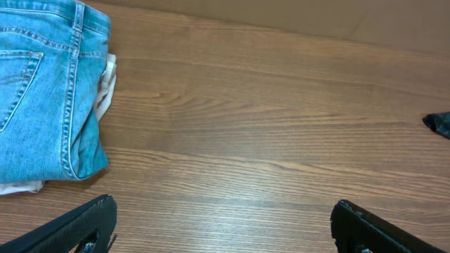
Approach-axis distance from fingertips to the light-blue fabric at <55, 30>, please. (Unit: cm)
30.1 centimetres
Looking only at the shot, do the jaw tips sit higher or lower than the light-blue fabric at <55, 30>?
lower
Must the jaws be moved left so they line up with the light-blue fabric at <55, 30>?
yes
